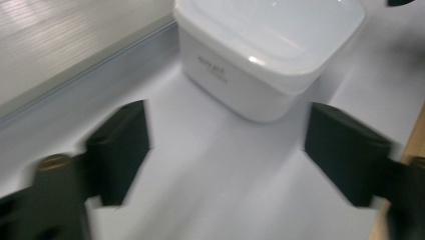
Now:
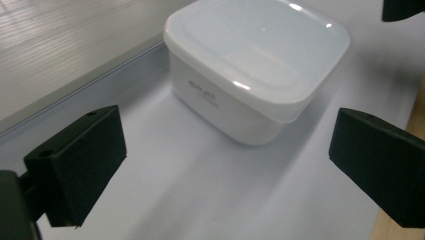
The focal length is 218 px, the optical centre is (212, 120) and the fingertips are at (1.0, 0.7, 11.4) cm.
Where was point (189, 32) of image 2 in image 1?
[199, 8]
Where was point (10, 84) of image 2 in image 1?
[27, 62]
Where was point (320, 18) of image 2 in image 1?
out of view
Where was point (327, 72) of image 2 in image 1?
[338, 46]
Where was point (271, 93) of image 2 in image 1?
[280, 65]
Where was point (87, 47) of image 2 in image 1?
[99, 26]
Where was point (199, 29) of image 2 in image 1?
[210, 5]
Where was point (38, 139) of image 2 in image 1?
[55, 114]
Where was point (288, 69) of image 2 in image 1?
[298, 42]
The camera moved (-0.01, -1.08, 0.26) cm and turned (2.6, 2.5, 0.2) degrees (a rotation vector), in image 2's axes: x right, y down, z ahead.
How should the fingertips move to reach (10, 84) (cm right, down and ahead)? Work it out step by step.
Match in image 1: (27, 62)
Lens distortion: small
Without the rotation = (27, 62) rotated by (-2.6, -2.5, -0.2) degrees = (12, 71)
Shift in y = 71 - 84 = -13 px
Pixels from centre = 71 - 120 = -49 px
Depth = (focal length × move down - pixels from centre × move ahead) / shift = (218 × (-1.08) - (-49) × 0.26) / (-13) = (-235.44 - (-12.74)) / (-13) = -222.7 / (-13) = 17.1 cm
Right of the camera ≈ -16.0 cm
Down from the camera ≈ -2.8 cm
From the fingertips = (right, down, depth) - fingertips = (-16.0, -2.8, 17.1) - (1.0, 0.7, 11.4) = (-17.0, -3.5, 5.7) cm
Between the fingers? no
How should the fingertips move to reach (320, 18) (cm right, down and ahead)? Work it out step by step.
Match in image 1: out of view, so can't triangulate
Estimated depth ≈ 17.4 cm
Right of the camera = (x - centre x) × depth / focal length = (320 - 212) × 17.4 / 218 = 8.6 cm
Down from the camera = (y - centre y) × depth / focal length = (18 - 120) × 17.4 / 218 = -8.1 cm
From the fingertips = (right, down, depth) - fingertips = (8.6, -8.1, 17.4) - (1.0, 0.7, 11.4) = (7.6, -8.8, 6.0) cm
Between the fingers? no
